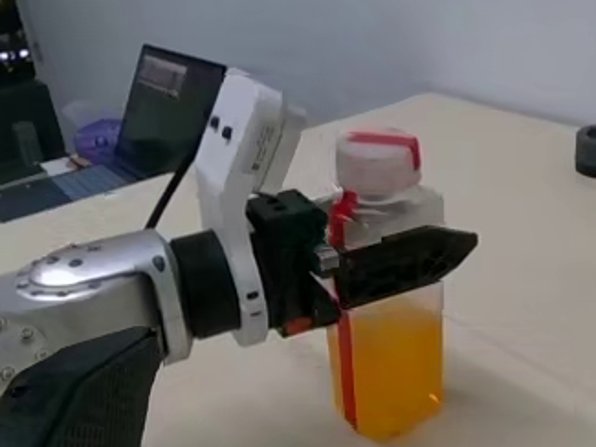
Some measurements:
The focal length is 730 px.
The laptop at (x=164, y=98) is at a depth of 106.0 centimeters.
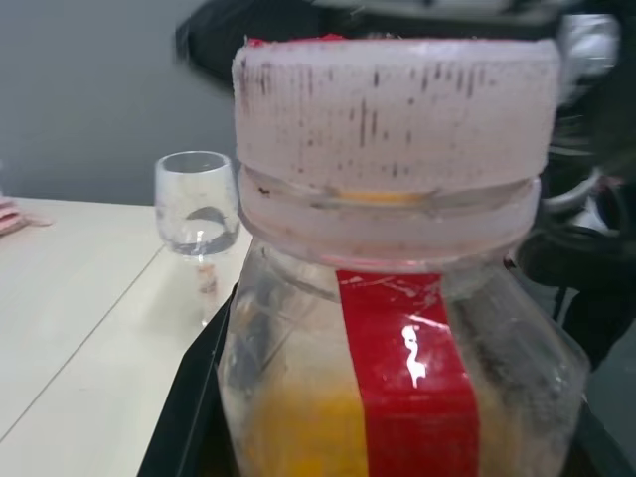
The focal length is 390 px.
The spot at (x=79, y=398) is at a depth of 30.5 centimeters.
